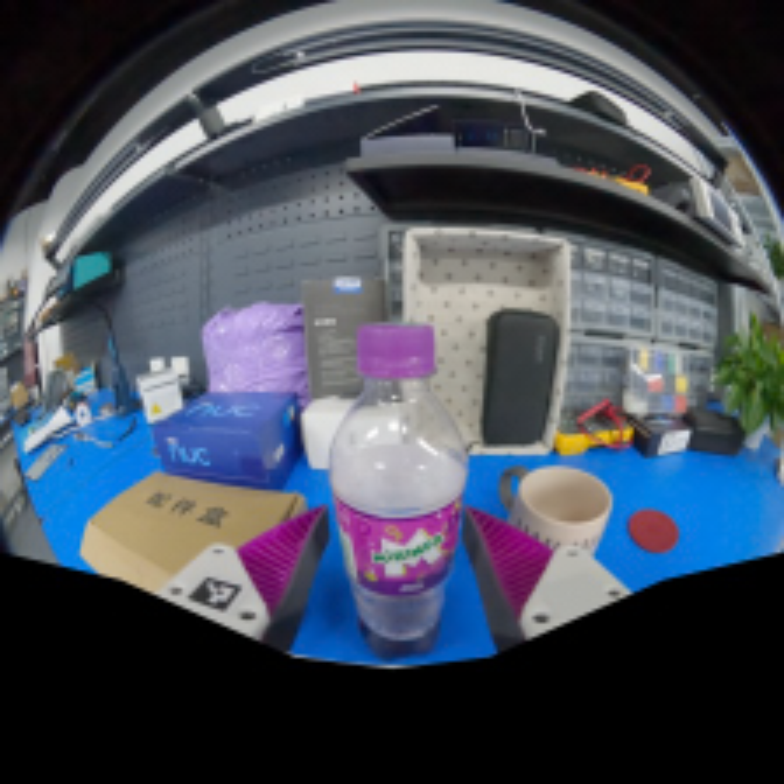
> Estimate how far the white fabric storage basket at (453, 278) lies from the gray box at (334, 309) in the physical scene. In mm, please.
199
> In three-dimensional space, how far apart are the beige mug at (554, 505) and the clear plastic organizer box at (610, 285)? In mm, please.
437
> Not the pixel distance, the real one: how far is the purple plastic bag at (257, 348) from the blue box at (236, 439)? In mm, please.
207
